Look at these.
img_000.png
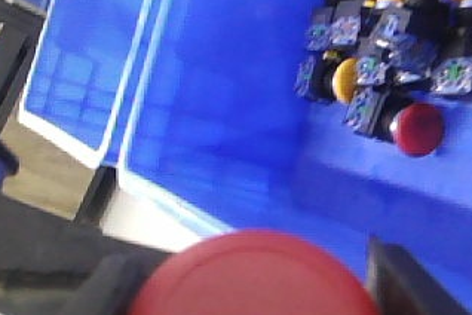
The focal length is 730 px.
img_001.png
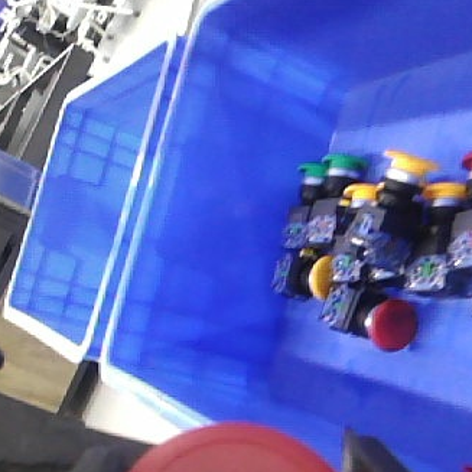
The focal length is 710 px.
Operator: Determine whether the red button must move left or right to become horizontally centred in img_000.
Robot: left
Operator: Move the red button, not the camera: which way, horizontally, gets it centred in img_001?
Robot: left
